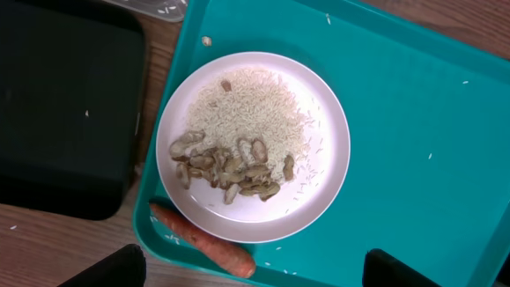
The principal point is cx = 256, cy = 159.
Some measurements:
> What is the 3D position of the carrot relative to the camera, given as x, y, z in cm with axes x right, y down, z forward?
(-2.5, 9.9, 29.2)
